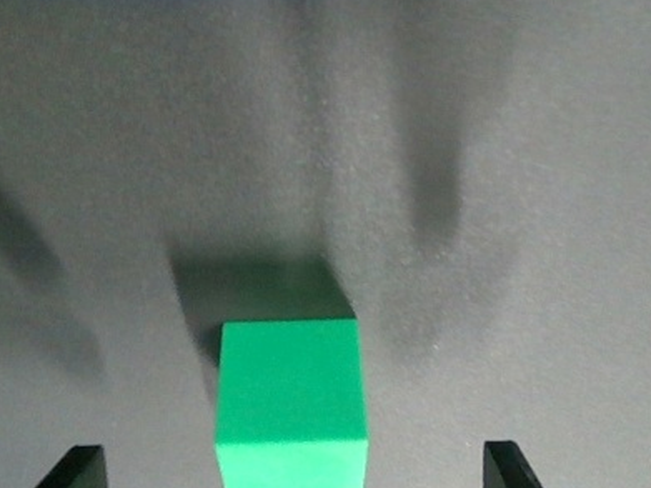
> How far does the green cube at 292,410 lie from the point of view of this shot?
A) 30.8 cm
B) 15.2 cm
B
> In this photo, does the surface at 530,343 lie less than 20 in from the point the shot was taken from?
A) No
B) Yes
B
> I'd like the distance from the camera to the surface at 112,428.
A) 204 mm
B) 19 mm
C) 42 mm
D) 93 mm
A
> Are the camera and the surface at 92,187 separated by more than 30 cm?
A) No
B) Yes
A
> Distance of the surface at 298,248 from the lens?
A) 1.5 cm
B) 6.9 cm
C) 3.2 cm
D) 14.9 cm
D
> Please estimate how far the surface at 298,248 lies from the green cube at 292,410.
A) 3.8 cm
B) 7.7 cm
A
